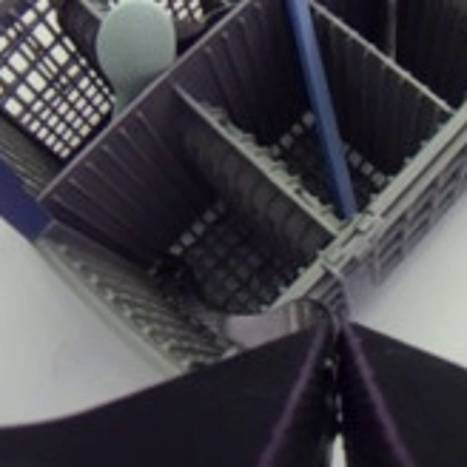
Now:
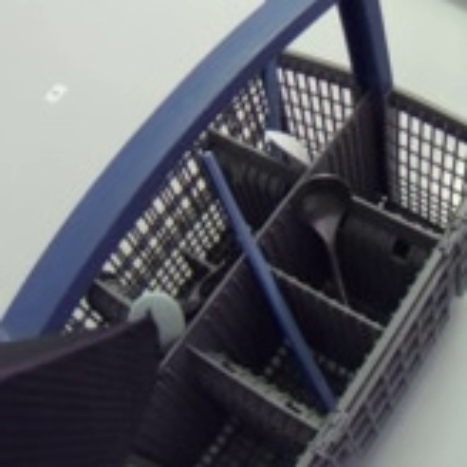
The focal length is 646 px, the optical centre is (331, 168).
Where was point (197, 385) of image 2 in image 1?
[178, 145]
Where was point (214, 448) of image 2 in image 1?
[188, 238]
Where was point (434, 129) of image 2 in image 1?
out of view
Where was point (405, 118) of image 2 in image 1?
out of view
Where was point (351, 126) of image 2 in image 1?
out of view
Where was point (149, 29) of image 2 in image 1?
out of view
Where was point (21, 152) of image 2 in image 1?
out of view
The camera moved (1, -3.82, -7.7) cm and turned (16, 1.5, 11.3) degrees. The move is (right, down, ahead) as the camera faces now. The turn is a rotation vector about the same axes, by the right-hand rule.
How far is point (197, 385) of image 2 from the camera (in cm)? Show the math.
Same point in image 1: (178, 145)
Lens distortion: too large to triangulate
Depth by eye ≈ 29.2 cm
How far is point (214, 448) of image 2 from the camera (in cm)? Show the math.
Same point in image 1: (188, 238)
Lens distortion: too large to triangulate
Depth by eye ≈ 34.0 cm
